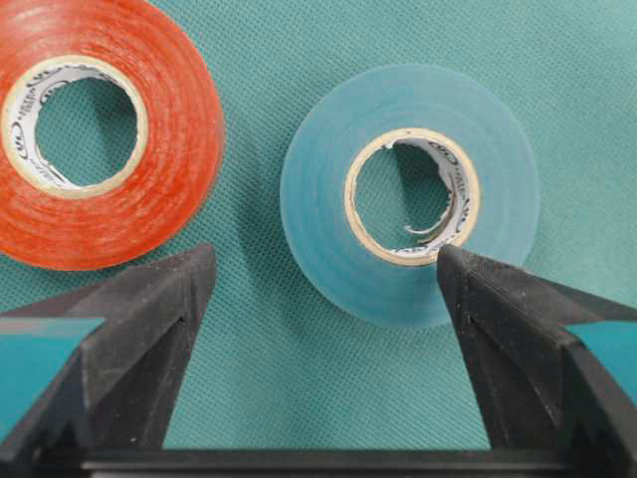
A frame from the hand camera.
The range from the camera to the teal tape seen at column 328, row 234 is 169 mm.
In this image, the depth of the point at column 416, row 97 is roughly 170 mm.
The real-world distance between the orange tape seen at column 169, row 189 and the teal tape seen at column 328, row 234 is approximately 44 mm.
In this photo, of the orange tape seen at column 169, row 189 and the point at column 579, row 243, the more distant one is the point at column 579, row 243.
